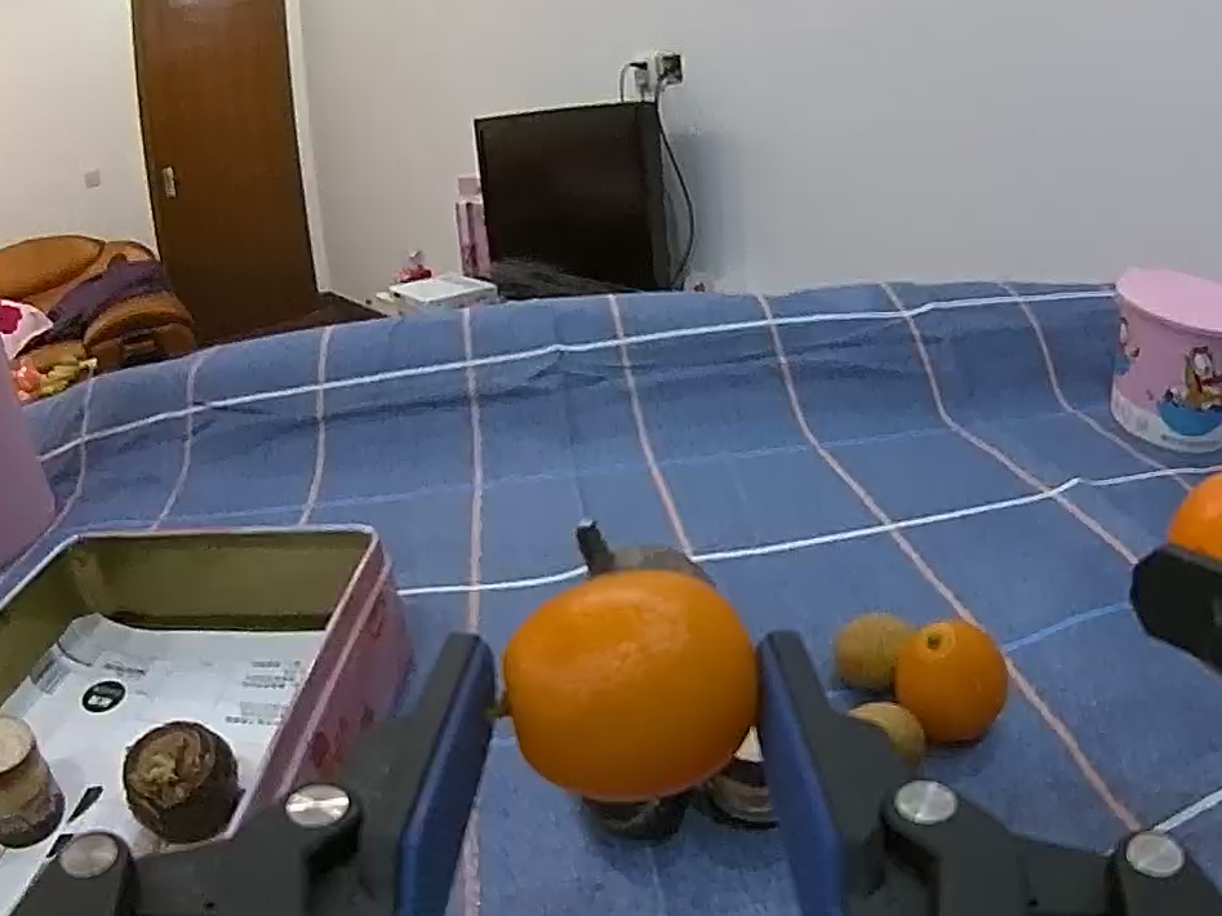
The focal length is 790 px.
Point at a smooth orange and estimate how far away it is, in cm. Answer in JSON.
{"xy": [632, 676], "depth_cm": 10.4}
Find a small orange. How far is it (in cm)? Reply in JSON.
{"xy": [949, 670], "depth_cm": 20.1}
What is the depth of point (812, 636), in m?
0.267
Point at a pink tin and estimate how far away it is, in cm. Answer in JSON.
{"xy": [1185, 333], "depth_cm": 34.7}
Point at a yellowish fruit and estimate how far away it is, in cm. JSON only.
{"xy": [870, 641], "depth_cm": 23.3}
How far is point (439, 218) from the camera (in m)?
2.846
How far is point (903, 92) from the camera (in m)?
1.201
